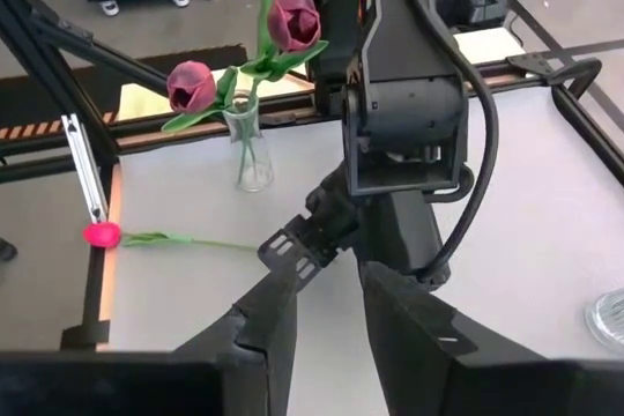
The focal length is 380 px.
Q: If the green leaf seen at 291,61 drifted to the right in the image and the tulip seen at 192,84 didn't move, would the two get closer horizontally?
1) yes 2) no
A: 2
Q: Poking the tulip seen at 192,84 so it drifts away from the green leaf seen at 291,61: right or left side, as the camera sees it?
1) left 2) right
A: 2
